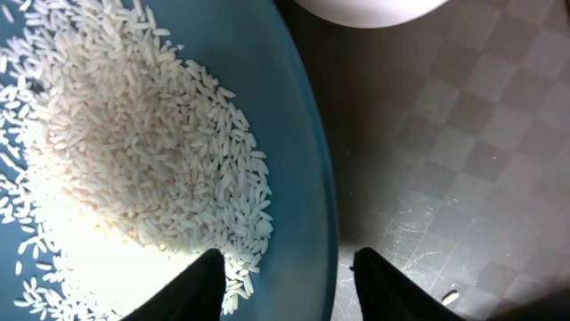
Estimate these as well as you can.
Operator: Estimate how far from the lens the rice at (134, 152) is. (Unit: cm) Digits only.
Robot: 10.3
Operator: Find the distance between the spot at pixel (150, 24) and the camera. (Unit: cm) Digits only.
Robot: 9.6
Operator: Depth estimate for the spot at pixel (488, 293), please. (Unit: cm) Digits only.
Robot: 10.8
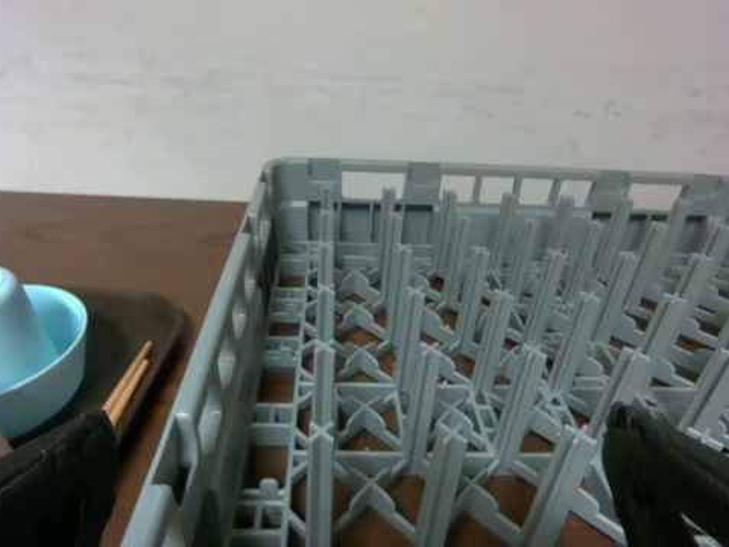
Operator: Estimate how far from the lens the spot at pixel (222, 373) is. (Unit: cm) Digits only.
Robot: 23.8
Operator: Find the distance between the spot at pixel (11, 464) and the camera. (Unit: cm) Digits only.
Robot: 7.2
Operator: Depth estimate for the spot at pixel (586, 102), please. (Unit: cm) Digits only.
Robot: 55.8
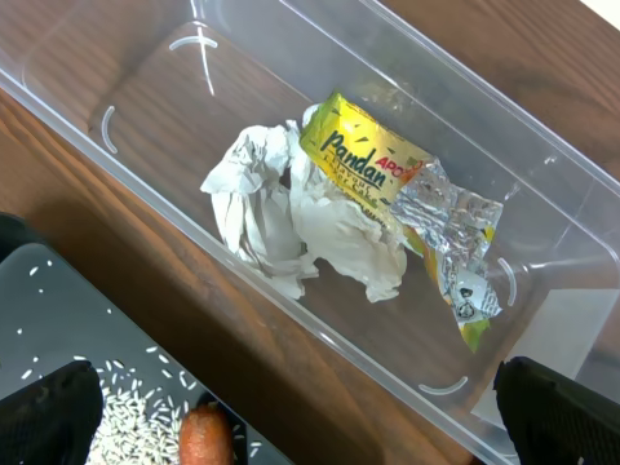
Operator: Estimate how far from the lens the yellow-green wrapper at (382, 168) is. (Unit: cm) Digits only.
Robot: 24.0
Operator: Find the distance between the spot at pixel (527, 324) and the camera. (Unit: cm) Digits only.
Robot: 27.0
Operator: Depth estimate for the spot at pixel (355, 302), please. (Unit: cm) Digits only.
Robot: 26.1
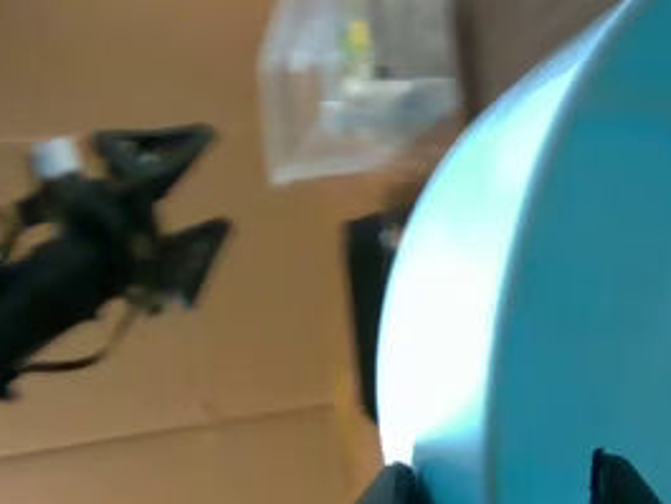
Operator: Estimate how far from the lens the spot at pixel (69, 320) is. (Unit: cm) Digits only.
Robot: 55.9
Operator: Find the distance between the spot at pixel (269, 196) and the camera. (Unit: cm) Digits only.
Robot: 117.6
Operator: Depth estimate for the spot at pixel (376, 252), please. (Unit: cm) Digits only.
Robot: 78.5
